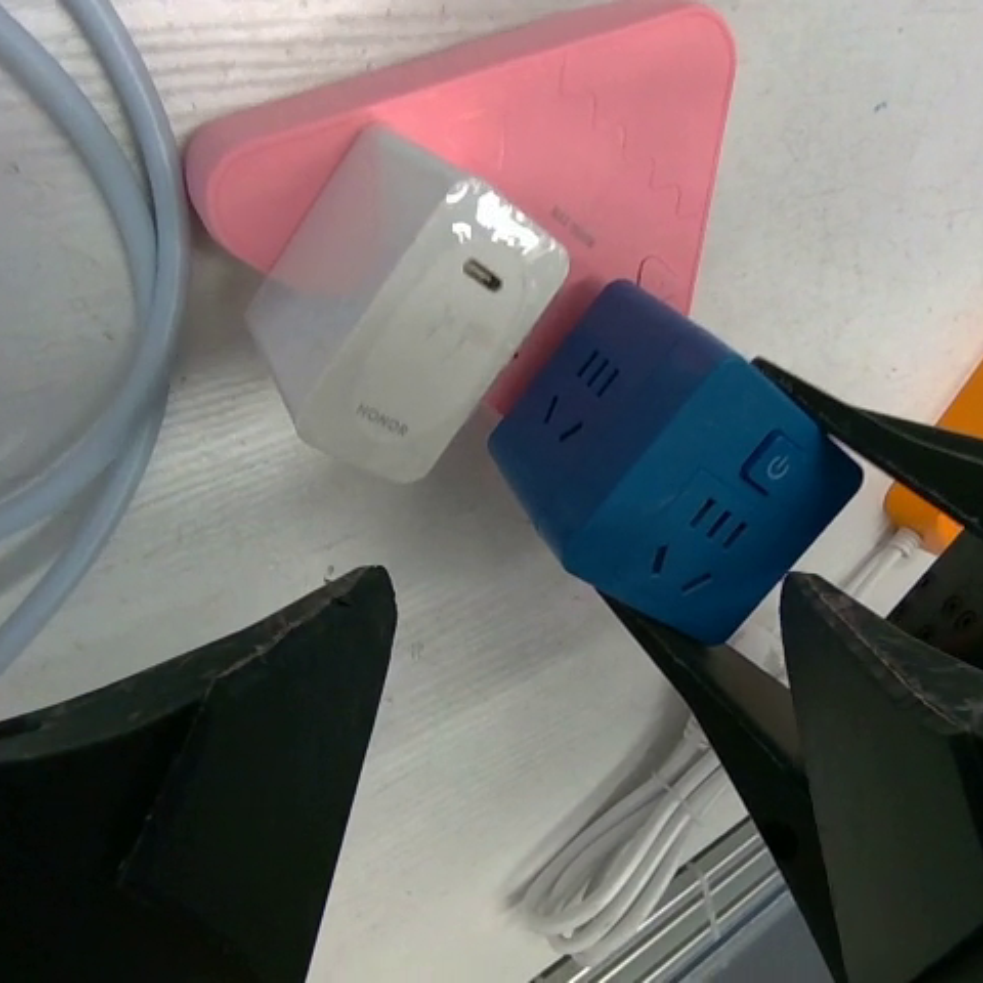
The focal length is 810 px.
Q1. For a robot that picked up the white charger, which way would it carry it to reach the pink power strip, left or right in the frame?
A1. right

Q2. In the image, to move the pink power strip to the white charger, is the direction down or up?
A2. down

